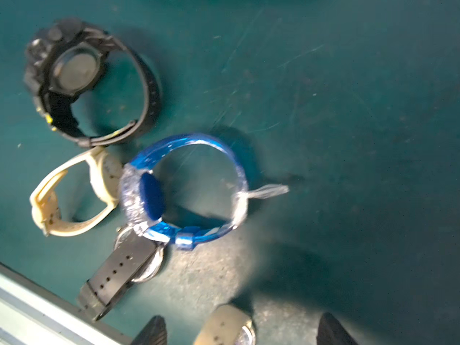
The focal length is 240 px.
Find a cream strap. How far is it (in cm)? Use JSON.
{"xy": [104, 165], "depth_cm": 17.0}
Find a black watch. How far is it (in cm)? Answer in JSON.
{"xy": [68, 50], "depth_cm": 15.5}
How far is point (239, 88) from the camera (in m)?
0.168
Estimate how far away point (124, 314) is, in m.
0.184
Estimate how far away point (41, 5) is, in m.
0.210
